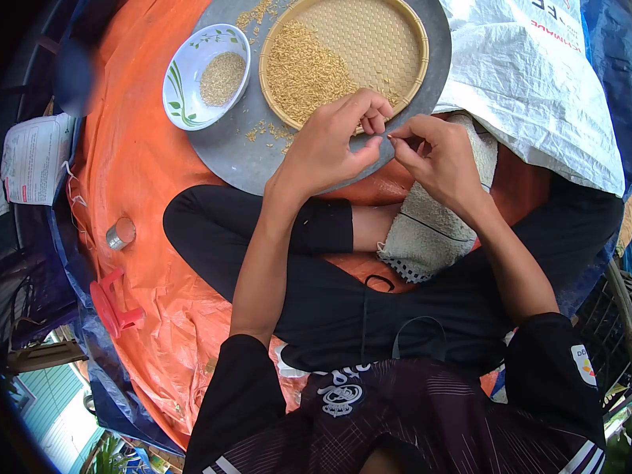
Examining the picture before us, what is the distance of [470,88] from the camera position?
0.261 meters

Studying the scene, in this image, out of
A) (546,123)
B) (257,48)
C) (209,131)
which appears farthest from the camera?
(209,131)

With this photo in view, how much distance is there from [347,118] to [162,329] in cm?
81.6

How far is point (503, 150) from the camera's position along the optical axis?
1.070ft

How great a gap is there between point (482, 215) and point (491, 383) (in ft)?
1.393

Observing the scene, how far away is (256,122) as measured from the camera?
39.4 centimetres

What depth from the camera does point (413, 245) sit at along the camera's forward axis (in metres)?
0.354

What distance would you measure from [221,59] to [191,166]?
0.716 ft

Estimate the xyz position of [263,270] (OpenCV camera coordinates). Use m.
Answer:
(-0.063, 0.040, 0.288)

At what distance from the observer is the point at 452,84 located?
0.277 metres

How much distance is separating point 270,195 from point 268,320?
18.1 cm

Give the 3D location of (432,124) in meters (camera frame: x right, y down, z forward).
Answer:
(0.115, -0.115, 0.206)

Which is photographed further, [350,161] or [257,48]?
[257,48]

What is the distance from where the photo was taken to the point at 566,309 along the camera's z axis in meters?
0.245

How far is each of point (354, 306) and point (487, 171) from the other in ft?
0.966

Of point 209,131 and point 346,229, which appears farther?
point 209,131

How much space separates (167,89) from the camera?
33.5 centimetres

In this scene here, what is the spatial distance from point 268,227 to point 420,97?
0.262 m

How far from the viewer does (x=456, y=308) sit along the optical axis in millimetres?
342

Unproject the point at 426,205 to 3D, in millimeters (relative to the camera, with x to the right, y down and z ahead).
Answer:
(164, -47, 336)

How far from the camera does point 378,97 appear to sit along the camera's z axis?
0.199m

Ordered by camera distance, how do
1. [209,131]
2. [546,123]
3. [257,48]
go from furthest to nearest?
[209,131]
[257,48]
[546,123]
